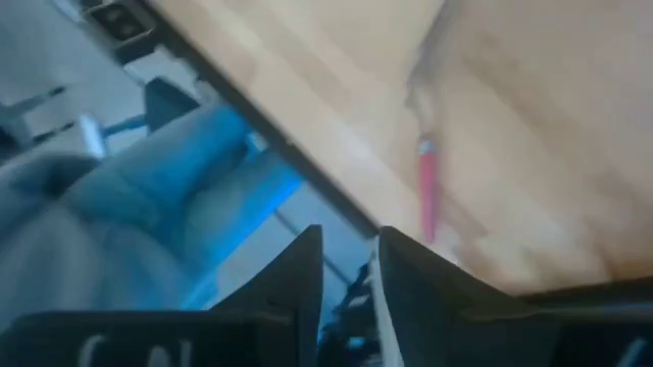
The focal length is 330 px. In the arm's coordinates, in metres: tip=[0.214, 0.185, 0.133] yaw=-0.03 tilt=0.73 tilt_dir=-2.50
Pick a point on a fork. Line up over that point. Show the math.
Fork: at (427, 194)
Going straight down, the gripper lands at: (482, 77)
Offset right in the image ~ -0.010 m
Offset up in the image ~ -0.104 m
Image right, in the arm's axes = (cos(yaw), sin(yaw)) = (cos(-0.03), sin(-0.03)) = (1.000, -0.030)
Image up, in the arm's axes = (-sin(yaw), cos(yaw)) = (0.030, 1.000)
Move = offset right * image right + offset up * image up = -0.010 * (1.000, -0.030) + (-0.104) * (0.030, 1.000) = (-0.013, -0.104) m
Goal = tip + move = (0.214, 0.185) + (-0.013, -0.104) = (0.201, 0.081) m
Length of the move = sqrt((-0.013)**2 + (-0.104)**2) = 0.105 m
Lined up before the move (within 0.02 m)? 0.105 >= 0.02, so no
